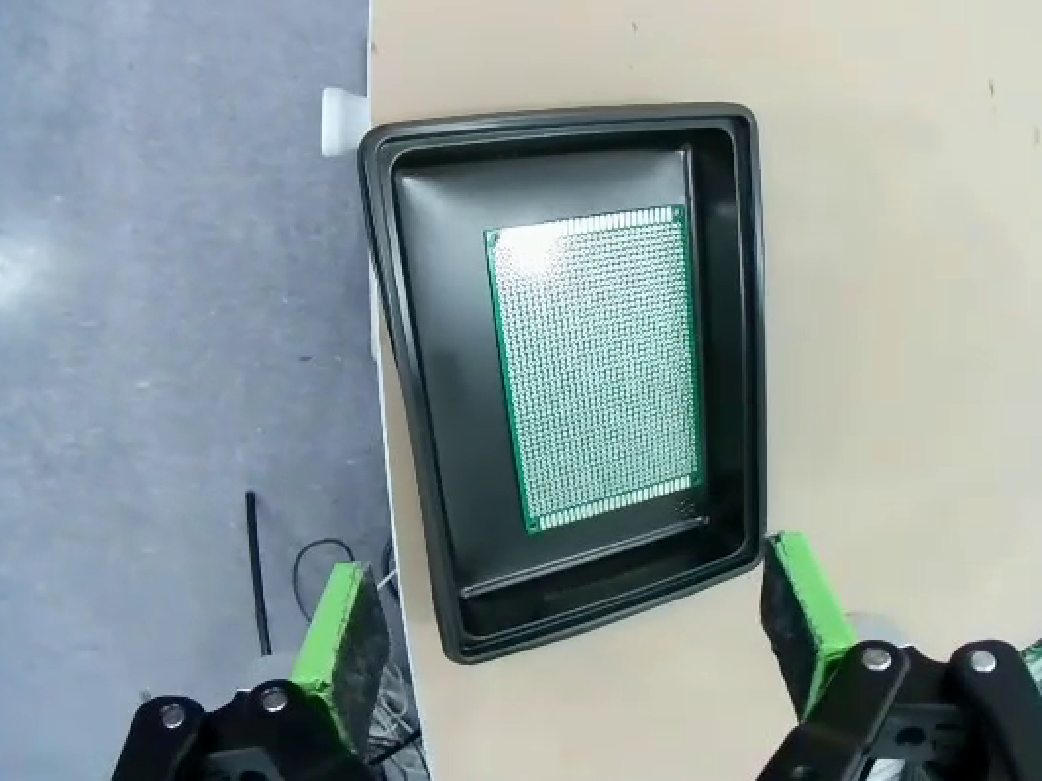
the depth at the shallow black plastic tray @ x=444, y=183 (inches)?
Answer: 9.2
